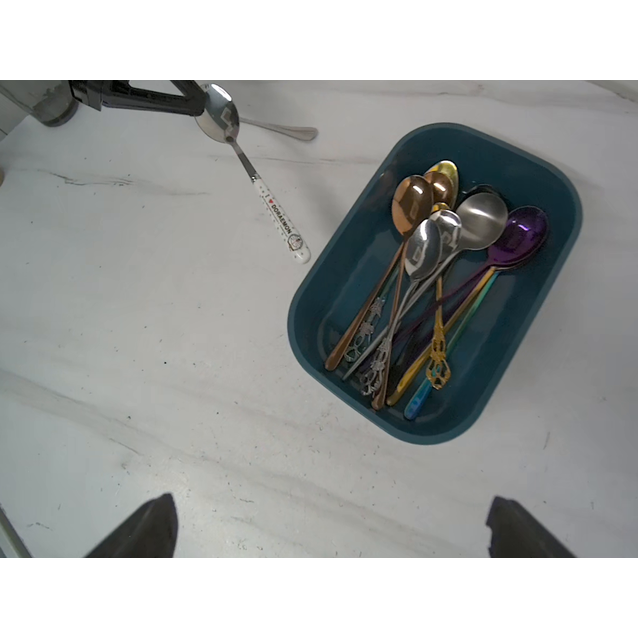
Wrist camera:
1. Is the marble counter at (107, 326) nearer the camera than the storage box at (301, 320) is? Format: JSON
{"answer": false}
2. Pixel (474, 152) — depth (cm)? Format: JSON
{"answer_cm": 32.3}
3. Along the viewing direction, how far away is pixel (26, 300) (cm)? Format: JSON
{"answer_cm": 42.6}
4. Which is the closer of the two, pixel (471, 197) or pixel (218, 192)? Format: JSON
{"answer": "pixel (471, 197)"}
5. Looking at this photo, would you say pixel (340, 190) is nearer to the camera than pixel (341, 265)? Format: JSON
{"answer": false}
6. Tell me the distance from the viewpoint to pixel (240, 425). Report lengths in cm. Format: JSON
{"answer_cm": 34.6}
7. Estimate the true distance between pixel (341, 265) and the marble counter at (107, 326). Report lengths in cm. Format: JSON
{"answer_cm": 26.1}
